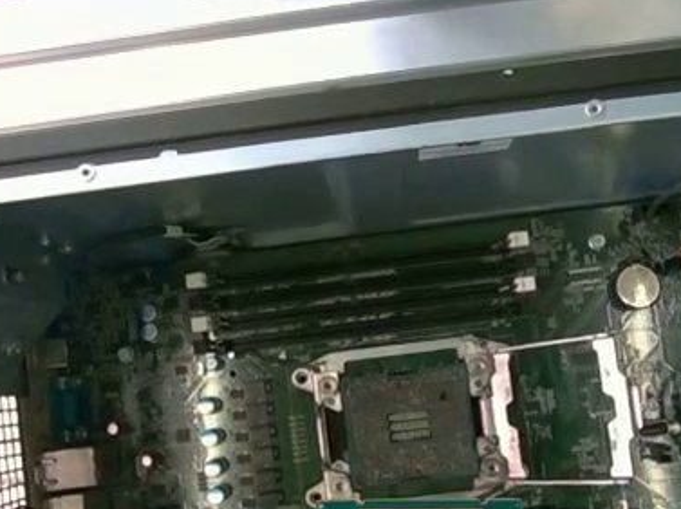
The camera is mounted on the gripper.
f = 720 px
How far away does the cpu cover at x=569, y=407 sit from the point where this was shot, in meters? 0.323 meters from the camera.
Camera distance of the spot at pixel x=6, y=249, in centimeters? Looks like 25.8 centimeters.
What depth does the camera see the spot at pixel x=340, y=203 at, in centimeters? Estimated at 29.1 centimeters.
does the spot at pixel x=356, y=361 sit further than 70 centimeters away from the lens No.
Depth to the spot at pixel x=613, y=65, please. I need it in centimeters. About 19.4 centimeters.
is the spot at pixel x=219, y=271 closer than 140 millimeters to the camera No.
